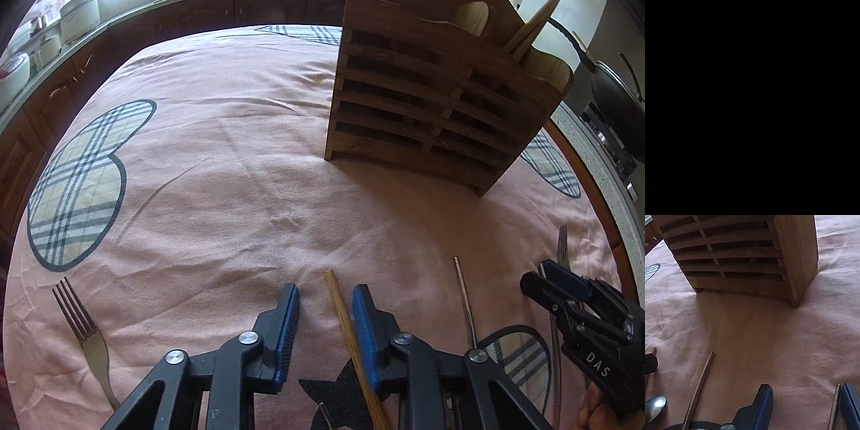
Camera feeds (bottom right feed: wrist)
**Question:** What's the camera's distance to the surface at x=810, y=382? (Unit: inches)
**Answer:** Somewhere near 5.0in.

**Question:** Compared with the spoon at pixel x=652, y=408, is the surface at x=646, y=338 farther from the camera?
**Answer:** Yes.

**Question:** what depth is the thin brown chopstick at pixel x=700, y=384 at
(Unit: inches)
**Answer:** Approximately 6.1in.

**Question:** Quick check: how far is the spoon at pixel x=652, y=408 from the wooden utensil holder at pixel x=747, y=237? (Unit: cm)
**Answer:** Around 16.1cm.

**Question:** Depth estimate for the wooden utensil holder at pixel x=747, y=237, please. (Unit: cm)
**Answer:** It's 14.8cm away.

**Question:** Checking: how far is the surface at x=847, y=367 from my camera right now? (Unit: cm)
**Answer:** It's about 12.2cm away.

